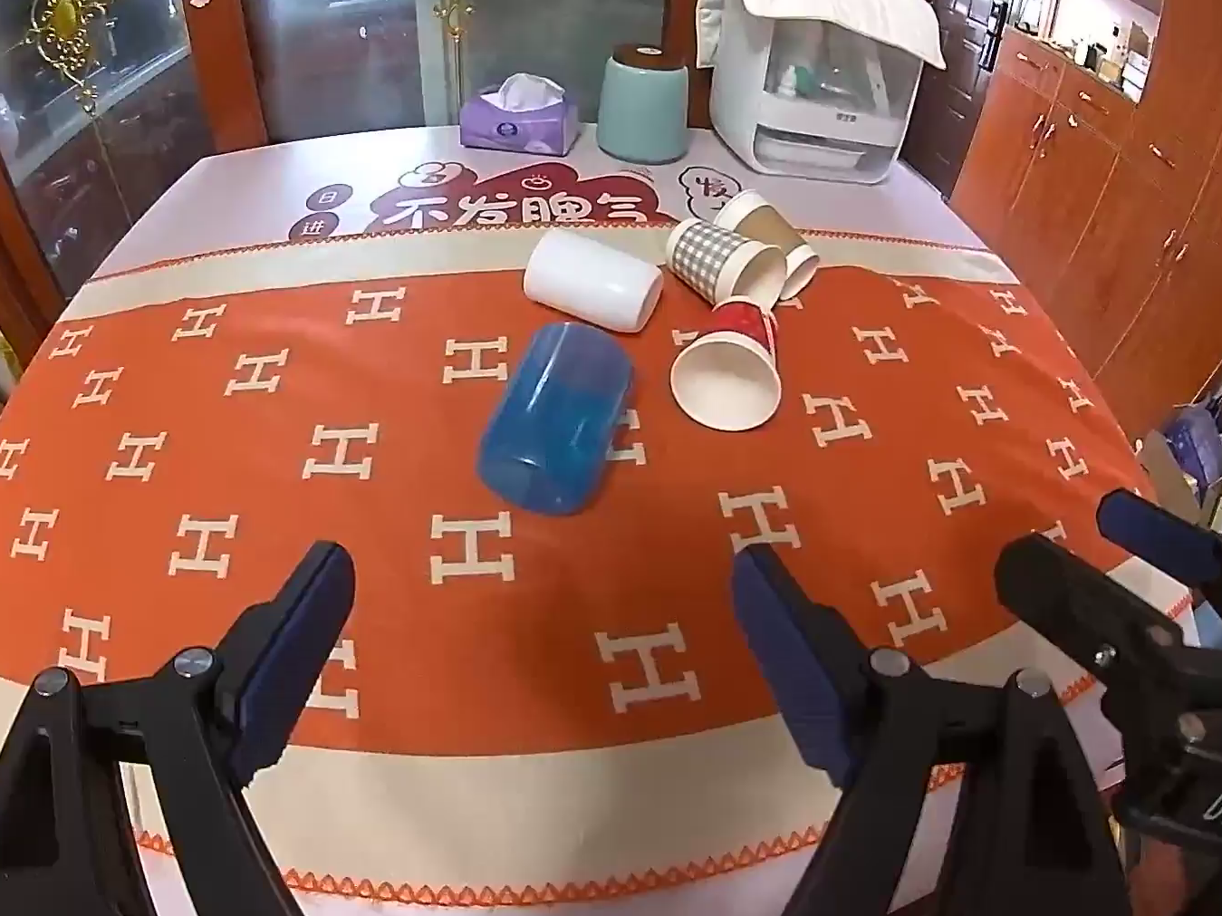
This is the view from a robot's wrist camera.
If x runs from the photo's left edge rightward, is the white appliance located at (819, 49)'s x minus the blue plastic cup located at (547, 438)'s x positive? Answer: Yes
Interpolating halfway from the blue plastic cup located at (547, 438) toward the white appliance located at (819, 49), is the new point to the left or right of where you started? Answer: Right
